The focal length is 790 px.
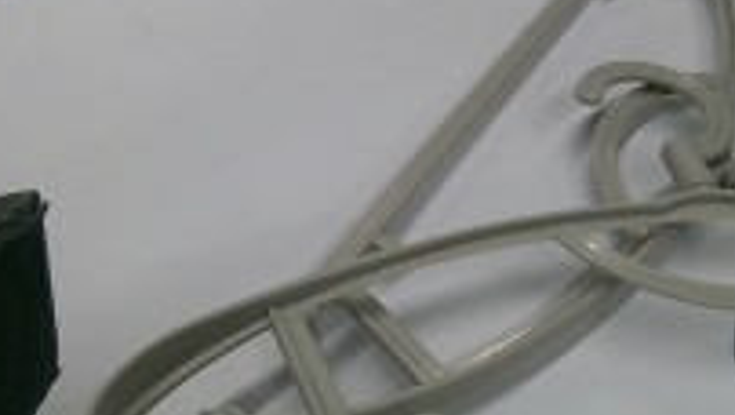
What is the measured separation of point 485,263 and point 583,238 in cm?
3.7

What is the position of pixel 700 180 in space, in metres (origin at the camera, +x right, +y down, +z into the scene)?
(0.119, -0.010, 0.292)

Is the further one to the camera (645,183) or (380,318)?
(645,183)

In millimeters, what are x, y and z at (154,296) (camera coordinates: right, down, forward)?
(-76, 32, 278)

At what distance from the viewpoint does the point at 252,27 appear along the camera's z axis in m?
0.399

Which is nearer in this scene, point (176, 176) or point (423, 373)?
point (423, 373)

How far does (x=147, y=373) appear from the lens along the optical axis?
21.3 centimetres

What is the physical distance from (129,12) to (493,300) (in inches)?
9.95

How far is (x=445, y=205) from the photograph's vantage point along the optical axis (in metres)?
0.314

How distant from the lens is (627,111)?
34.3cm

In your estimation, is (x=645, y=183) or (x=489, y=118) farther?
(x=489, y=118)

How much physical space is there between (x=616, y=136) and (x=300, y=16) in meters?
0.172

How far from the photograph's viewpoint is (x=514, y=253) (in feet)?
0.974

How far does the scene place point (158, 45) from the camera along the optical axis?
1.272ft

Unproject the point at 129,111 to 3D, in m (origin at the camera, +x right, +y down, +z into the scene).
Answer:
(-0.109, -0.044, 0.351)

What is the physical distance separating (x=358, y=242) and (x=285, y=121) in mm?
85

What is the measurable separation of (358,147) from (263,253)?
7.0 cm

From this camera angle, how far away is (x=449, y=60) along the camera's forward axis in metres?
0.381

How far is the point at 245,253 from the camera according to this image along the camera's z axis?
0.294m

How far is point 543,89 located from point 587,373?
0.151m

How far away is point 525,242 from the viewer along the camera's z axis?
27.6 cm

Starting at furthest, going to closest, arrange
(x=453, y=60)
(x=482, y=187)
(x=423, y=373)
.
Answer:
1. (x=453, y=60)
2. (x=482, y=187)
3. (x=423, y=373)

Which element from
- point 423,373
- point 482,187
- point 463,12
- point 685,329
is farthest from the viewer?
point 463,12
